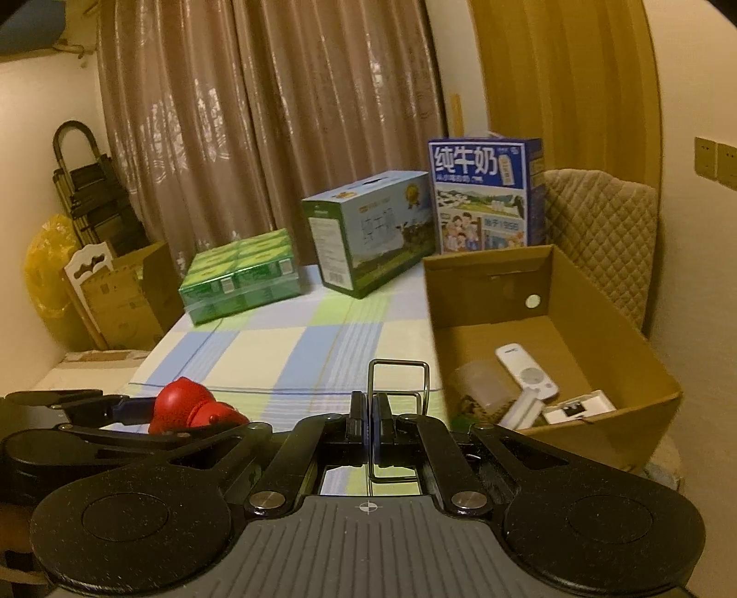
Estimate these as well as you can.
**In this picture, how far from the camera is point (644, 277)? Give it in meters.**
0.670 m or so.

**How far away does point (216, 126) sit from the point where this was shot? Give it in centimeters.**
Somewhere near 140.7 cm.

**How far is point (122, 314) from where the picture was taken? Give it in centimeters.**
Roughly 117.5 cm.

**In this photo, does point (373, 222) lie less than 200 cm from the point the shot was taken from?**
yes

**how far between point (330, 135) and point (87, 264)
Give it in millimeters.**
Straight line: 1314 mm.

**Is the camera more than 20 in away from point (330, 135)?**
yes

